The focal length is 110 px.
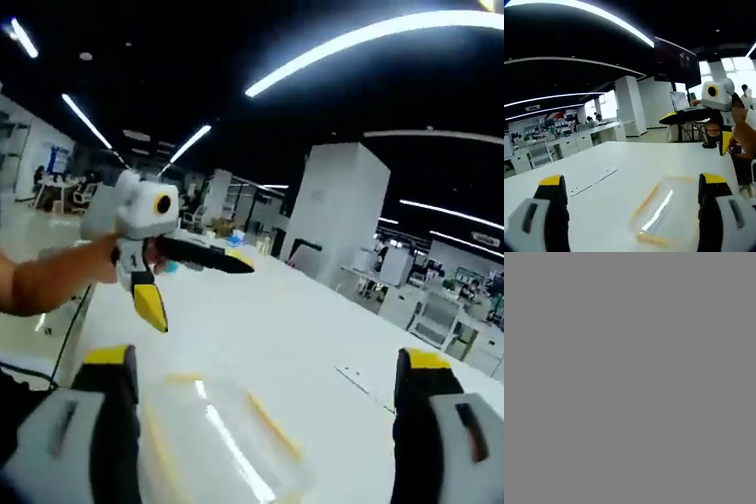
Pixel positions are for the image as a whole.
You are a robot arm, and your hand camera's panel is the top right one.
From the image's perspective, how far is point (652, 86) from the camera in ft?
16.003

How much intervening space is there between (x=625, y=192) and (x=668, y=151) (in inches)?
16.42

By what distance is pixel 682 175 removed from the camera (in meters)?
0.385

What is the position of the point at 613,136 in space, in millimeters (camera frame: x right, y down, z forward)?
(-474, 292, 3144)

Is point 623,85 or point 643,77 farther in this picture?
point 643,77

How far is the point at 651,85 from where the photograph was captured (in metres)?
4.877

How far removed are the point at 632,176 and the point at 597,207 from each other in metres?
0.226

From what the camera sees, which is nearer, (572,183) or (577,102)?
(572,183)

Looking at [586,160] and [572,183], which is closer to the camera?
[572,183]

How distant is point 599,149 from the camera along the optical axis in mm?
1008

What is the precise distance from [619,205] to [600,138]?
3.343 m

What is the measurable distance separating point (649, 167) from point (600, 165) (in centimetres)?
30.9

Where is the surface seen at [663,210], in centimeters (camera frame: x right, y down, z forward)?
(9.5, 24.6, 24.1)

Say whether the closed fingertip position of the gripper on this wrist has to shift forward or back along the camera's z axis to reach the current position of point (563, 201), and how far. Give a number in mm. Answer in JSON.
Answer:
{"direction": "back", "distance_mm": 62}

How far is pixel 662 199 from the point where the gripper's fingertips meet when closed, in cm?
27.2

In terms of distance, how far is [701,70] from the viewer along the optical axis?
3517 mm

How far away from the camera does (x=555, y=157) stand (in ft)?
7.406

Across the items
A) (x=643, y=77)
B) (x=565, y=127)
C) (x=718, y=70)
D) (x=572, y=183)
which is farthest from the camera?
(x=565, y=127)

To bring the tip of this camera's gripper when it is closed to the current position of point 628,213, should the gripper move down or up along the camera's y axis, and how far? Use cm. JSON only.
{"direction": "down", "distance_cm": 21.4}

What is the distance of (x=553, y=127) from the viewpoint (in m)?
4.910

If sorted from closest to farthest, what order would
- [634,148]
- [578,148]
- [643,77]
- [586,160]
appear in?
1. [586,160]
2. [634,148]
3. [578,148]
4. [643,77]

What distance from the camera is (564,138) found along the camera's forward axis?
2.384 meters

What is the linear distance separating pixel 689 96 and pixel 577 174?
172.3 cm

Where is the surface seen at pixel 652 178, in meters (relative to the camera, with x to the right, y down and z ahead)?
(0.096, 0.223, 0.428)

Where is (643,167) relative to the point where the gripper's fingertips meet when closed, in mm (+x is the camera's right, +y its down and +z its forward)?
(71, 163, 411)

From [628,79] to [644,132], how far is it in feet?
7.811

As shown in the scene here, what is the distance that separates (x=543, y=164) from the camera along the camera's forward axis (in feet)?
5.123
